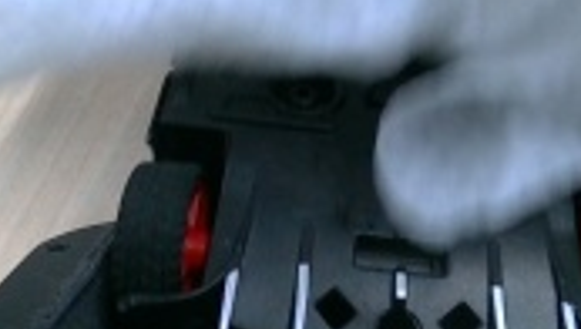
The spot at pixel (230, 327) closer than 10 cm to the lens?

Yes.

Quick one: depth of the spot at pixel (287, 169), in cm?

8.4

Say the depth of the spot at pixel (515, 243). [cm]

7.8

